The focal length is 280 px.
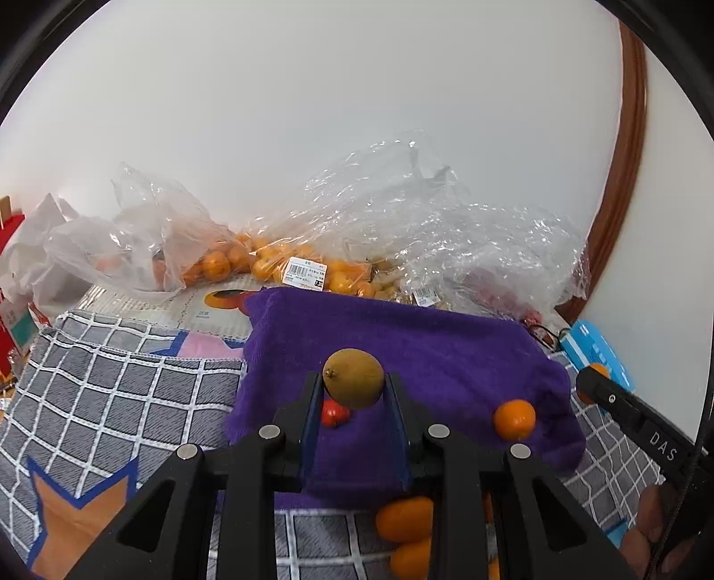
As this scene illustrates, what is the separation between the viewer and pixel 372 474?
178mm

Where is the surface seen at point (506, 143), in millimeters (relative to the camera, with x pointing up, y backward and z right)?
(282, -350, 262)

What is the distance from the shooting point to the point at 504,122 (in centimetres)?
32.6

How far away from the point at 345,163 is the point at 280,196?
0.122 meters

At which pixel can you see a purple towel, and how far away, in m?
(424, 348), 0.303 m

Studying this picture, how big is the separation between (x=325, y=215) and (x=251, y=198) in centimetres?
12.6

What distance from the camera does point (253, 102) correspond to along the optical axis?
0.930 ft

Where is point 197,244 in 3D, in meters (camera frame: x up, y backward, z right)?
(0.073, -0.265, -0.173)

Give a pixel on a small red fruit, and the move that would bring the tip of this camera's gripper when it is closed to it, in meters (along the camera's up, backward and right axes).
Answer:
[335, 413], offset (-0.043, -0.065, -0.013)

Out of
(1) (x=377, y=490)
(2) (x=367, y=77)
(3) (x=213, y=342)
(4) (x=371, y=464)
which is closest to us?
(1) (x=377, y=490)

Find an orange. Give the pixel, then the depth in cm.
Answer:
(514, 420), 20.4 cm

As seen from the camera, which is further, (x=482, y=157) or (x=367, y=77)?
(x=482, y=157)

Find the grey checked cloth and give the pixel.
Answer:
[112,388]

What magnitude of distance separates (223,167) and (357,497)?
425 millimetres

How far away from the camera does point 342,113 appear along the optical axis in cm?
31.3

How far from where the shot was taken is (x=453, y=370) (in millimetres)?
283

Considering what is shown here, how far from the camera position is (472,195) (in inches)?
15.79

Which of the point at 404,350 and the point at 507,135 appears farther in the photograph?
the point at 507,135

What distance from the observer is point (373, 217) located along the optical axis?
1.144 ft

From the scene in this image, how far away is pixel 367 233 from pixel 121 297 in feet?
1.110

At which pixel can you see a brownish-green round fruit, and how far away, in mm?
(354,378), 109 mm

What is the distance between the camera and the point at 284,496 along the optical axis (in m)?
0.138
